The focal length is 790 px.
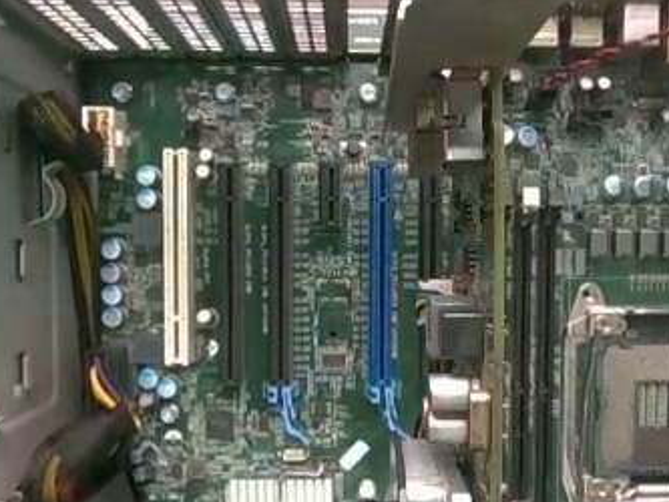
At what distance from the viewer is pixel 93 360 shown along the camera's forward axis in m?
0.310

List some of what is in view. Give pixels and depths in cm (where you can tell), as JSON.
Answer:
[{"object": "cpu socket", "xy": [649, 402], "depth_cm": 32.4}, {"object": "gpu", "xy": [447, 402]}, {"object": "motherboard", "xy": [332, 304], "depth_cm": 32.9}]

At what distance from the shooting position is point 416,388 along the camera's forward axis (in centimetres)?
32.4

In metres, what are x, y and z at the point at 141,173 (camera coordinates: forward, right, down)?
(0.324, -0.077, -0.031)

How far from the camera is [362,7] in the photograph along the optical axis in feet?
0.857

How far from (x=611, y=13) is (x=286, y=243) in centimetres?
15.9

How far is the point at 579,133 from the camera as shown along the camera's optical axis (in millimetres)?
327

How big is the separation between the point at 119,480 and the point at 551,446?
17.4cm

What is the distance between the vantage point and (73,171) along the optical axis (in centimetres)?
30.1

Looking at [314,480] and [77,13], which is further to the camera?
[314,480]

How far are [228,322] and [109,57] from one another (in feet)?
0.389

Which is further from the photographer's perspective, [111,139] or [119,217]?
[119,217]

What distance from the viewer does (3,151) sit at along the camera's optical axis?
263mm

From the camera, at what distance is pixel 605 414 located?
324 millimetres

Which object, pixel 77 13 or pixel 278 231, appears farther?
pixel 278 231

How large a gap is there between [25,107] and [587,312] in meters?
0.226

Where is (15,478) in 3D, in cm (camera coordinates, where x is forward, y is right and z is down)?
(26.4, -10.5, 7.5)

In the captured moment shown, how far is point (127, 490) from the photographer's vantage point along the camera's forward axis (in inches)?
11.99
